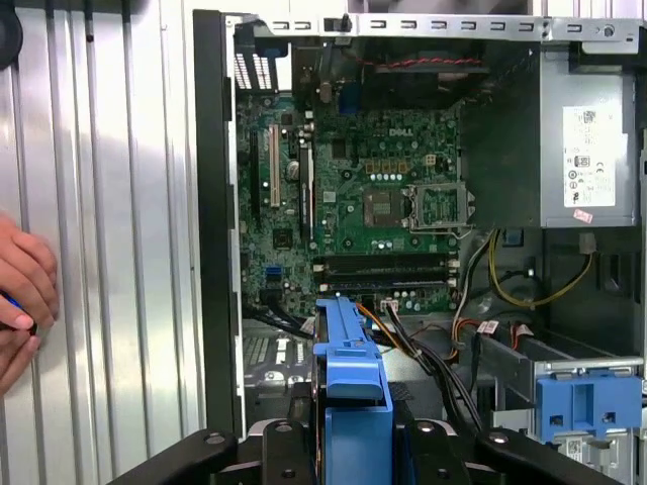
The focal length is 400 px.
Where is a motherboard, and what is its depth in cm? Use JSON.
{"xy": [354, 201], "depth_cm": 44.3}
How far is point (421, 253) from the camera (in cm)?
44.6
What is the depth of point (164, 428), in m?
0.456
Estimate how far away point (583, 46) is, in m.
0.297
